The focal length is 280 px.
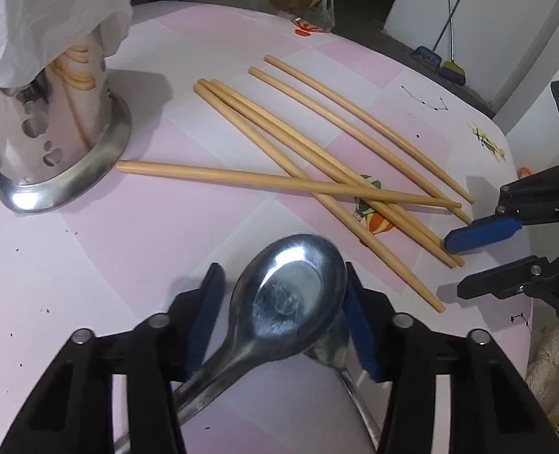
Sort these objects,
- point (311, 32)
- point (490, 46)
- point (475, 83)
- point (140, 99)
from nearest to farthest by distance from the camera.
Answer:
point (140, 99)
point (311, 32)
point (490, 46)
point (475, 83)

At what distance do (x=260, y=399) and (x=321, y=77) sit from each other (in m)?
0.265

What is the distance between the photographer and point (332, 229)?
159 millimetres

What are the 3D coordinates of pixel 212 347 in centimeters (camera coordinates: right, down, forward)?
(-3.0, 5.5, 11.5)

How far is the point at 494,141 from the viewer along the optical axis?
10.54 inches

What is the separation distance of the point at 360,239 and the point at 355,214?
18 mm

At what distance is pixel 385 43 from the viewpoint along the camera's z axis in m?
1.730

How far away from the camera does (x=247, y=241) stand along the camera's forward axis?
0.144m

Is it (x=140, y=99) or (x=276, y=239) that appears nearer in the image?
(x=276, y=239)

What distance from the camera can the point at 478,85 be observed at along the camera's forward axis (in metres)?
1.661

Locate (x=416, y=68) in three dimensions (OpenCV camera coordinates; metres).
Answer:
(1.033, -1.165, 1.610)

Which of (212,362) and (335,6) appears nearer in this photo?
(212,362)

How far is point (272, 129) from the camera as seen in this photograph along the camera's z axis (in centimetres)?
18.1

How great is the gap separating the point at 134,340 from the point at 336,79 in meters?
0.272

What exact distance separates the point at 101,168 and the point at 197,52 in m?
0.160

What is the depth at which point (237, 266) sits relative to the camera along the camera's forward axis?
0.136m

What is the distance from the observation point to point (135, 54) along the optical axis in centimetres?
20.1

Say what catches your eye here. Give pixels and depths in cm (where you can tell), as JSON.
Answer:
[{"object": "pink table", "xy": [101, 256], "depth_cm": 11.9}, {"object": "white plastic bag", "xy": [12, 7]}, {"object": "steel utensil holder", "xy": [56, 140], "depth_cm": 10.3}, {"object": "large steel spoon", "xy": [289, 311], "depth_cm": 10.4}]
